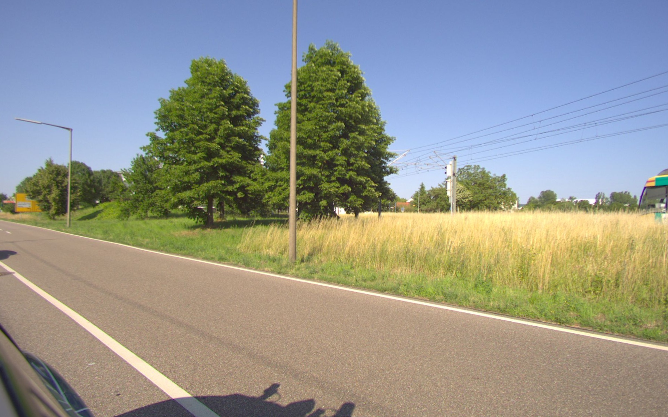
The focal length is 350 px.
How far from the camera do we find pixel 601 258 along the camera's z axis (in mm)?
6203

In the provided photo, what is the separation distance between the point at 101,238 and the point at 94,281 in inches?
605

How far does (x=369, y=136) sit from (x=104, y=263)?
572 inches

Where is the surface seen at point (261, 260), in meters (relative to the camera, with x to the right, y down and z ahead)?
(-2.15, 1.64, 11.02)

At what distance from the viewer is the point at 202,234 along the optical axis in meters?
20.4

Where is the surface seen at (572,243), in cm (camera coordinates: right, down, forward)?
(547, 79, 780)

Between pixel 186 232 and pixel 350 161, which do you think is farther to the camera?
pixel 186 232

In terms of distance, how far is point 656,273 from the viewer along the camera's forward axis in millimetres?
5497

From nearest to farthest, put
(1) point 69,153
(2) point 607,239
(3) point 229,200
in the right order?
(2) point 607,239
(3) point 229,200
(1) point 69,153

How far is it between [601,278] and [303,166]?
678 inches

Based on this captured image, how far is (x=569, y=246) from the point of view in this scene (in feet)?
21.9

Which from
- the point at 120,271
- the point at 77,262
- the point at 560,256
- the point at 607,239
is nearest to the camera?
the point at 560,256

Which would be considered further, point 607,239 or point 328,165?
point 328,165

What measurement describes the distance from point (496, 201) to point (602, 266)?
66697 mm

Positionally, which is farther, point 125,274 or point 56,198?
point 56,198

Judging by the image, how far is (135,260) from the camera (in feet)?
38.0

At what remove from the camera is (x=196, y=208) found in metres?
21.9

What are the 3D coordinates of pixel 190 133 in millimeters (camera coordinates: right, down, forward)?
(-8280, -4296, 20729)

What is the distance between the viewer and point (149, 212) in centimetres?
6001

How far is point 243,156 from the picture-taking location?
22.8 meters

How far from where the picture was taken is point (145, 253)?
45.1 ft

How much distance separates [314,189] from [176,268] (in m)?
10.4

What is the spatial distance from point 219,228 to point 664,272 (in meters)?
20.9
